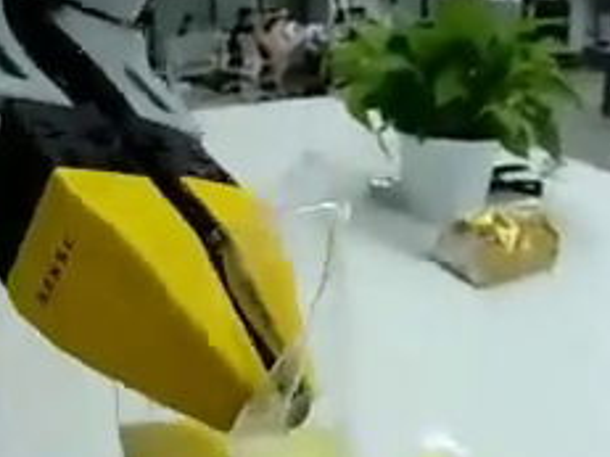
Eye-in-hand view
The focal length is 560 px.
Determine the physical width of the gold packet near <500, 246>.
[A] 0.088 meters
[B] 0.172 meters
A
